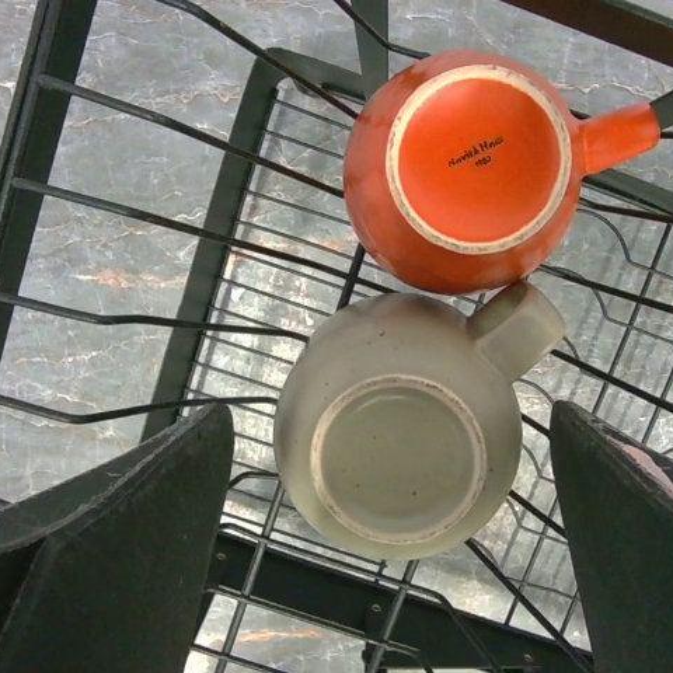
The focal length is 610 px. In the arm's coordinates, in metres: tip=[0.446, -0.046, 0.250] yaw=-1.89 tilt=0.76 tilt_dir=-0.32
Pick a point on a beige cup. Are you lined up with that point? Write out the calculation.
Beige cup: pixel (397, 410)
Going straight down, the gripper lands at: (388, 413)
Gap right in the picture: about 0.002 m
Gap up in the picture: about 0.005 m
Picture right, in the arm's axes = (cos(yaw), sin(yaw)) = (cos(-1.89), sin(-1.89)) = (-0.314, -0.949)
Picture up, in the arm's axes = (-sin(yaw), cos(yaw)) = (0.949, -0.314)
Move = gap right * picture right + gap up * picture up = 0.002 * (-0.314, -0.949) + 0.005 * (0.949, -0.314) = (0.004, -0.003) m
Target = tip + move = (0.446, -0.046) + (0.004, -0.003) = (0.450, -0.049) m
Length of the move = sqrt(0.004^2 + (-0.003)^2) = 0.005 m
Lined up (within 0.02 m)? 0.005 < 0.02, so yes
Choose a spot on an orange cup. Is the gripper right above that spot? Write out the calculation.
Orange cup: pixel (471, 150)
Going straight down, the gripper lands at: (388, 413)
Gap right in the picture: about 0.018 m
Gap up in the picture: about 0.060 m
Picture right, in the arm's axes = (cos(yaw), sin(yaw)) = (cos(-1.89), sin(-1.89)) = (-0.314, -0.949)
Picture up, in the arm's axes = (-sin(yaw), cos(yaw)) = (0.949, -0.314)
Move = gap right * picture right + gap up * picture up = 0.018 * (-0.314, -0.949) + 0.060 * (0.949, -0.314) = (0.051, -0.036) m
Target = tip + move = (0.446, -0.046) + (0.051, -0.036) = (0.497, -0.082) m
Length of the move = sqrt(0.051^2 + (-0.036)^2) = 0.062 m
Lined up (within 0.02 m)? 0.062 >= 0.02, so no
